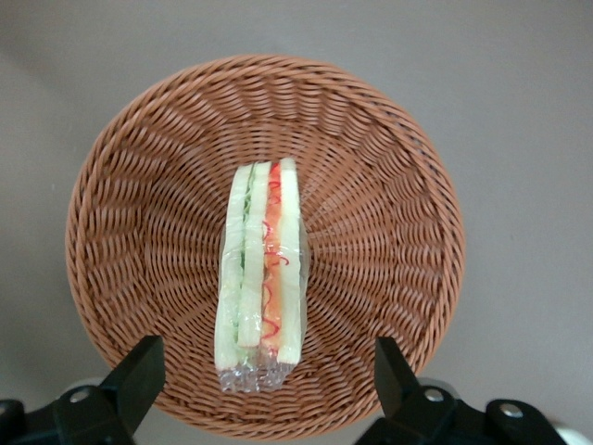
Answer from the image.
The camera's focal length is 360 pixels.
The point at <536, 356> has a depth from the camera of 34.0cm.
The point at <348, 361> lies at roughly 31.1cm from the camera.
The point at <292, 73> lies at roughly 23.8cm from the camera.
